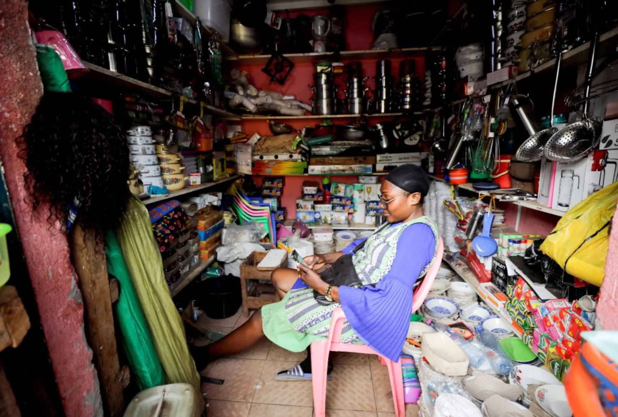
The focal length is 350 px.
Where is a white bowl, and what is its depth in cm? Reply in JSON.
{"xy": [531, 377], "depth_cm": 132.0}
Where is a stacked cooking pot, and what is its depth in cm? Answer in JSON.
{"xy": [383, 87], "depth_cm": 257.6}
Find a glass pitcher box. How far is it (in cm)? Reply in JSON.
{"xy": [569, 184], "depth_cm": 129.6}
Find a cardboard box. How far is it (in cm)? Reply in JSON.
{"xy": [342, 160], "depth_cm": 268.8}
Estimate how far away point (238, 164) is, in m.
2.814
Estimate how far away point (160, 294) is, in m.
1.338
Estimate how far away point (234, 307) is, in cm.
211.3
